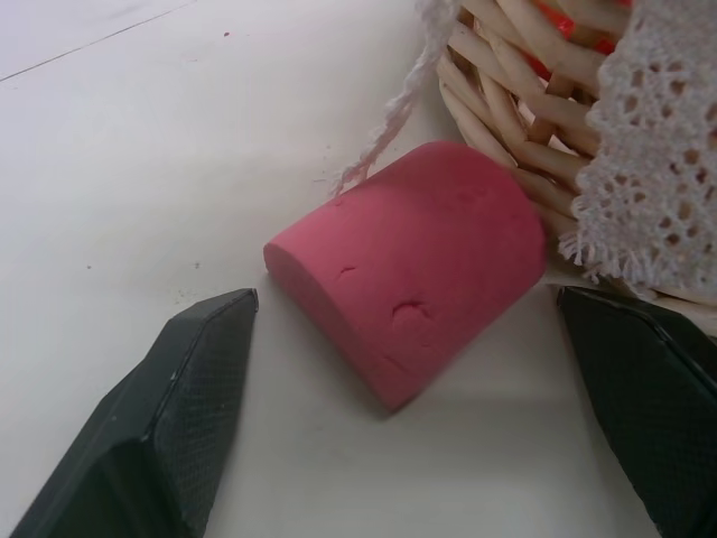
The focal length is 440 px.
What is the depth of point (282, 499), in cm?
8.3
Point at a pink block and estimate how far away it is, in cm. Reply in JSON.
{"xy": [415, 270], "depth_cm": 8.2}
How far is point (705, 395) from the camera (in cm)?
6.0
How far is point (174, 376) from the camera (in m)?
0.062
